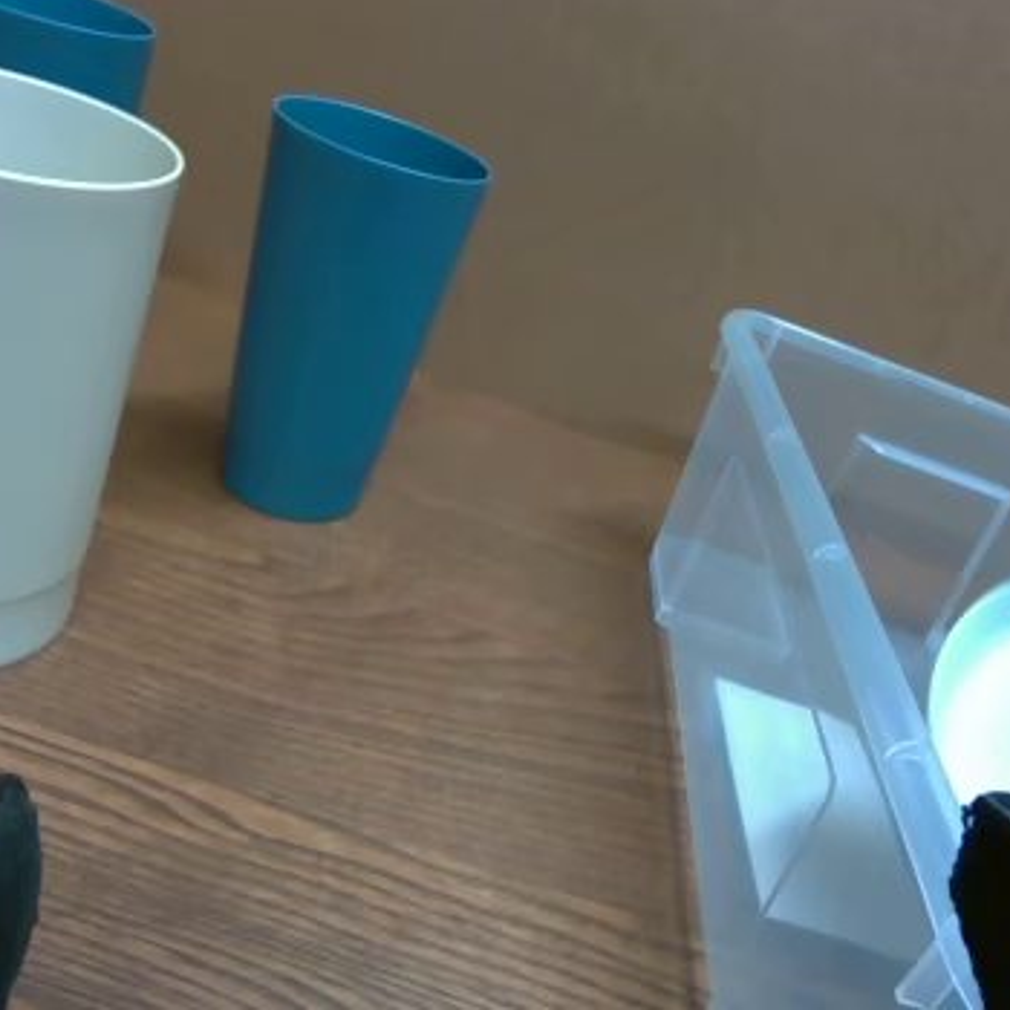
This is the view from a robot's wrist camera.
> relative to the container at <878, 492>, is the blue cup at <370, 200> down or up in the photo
up
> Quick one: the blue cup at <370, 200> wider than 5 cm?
yes
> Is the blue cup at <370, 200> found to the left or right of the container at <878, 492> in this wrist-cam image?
left
